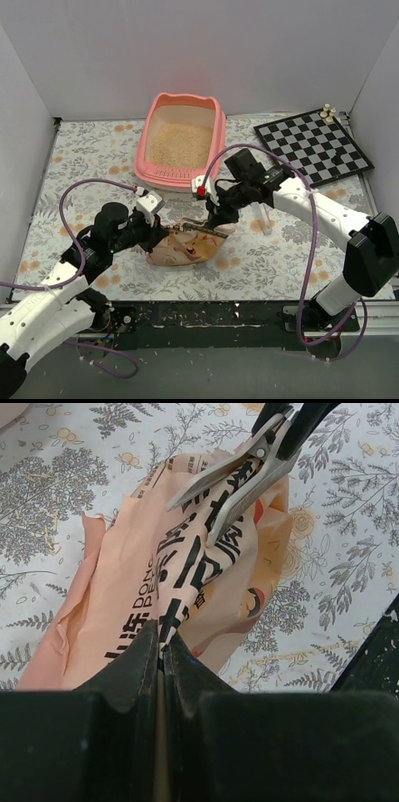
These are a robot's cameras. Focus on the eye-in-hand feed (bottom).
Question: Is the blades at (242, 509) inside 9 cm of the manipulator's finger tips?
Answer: Yep

